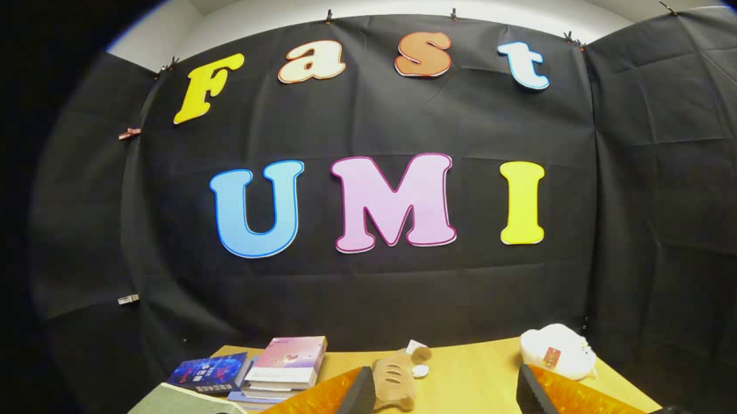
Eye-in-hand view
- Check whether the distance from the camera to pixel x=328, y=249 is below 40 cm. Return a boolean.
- false
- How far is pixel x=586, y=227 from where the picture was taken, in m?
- about 0.805 m
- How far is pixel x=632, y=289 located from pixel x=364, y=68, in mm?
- about 1241 mm
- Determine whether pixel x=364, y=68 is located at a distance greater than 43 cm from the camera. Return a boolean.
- true
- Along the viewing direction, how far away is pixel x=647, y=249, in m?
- about 0.576 m
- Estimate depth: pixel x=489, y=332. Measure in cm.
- about 79.9 cm
